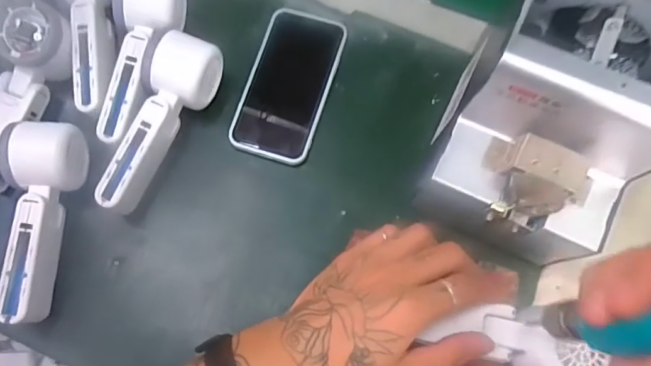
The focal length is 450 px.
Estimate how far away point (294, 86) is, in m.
0.41
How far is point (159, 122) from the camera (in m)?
0.36
